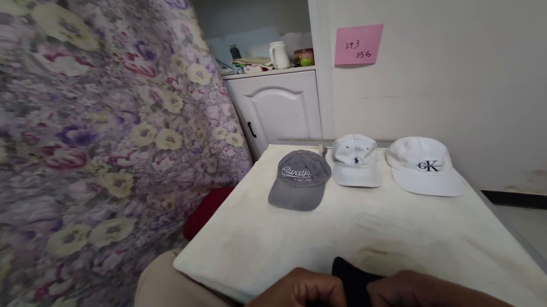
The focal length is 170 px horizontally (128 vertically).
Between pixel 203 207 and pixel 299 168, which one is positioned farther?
pixel 203 207

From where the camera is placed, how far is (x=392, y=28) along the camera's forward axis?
0.458 meters

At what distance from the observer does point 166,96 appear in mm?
610

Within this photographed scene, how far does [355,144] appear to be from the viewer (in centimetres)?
53.8

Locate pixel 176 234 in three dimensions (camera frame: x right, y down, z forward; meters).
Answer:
(-0.383, 0.429, 0.826)

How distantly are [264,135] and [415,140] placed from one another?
70.3 centimetres

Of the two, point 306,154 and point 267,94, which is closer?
point 306,154

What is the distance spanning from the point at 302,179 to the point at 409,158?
335 millimetres

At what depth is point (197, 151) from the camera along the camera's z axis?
787 mm

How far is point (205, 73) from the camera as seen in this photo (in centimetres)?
68.9

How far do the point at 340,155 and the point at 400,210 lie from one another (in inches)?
9.79

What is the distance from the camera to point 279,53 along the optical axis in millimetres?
663

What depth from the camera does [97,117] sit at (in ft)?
1.584

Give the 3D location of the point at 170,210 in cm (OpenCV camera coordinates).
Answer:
(-38.3, 27.9, 75.8)

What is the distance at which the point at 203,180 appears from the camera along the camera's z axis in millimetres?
850

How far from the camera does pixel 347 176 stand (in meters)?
0.537

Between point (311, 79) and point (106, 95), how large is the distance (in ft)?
2.027

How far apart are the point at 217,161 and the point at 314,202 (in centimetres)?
61.1

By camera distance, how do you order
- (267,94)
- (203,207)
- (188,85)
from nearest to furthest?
(188,85), (267,94), (203,207)

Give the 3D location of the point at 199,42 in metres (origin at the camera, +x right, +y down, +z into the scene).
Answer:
(-0.272, -0.543, 0.620)

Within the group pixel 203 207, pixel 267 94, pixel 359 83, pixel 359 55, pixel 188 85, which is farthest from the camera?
pixel 203 207

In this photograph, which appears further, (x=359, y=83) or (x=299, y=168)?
(x=359, y=83)

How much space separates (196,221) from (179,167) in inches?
11.99
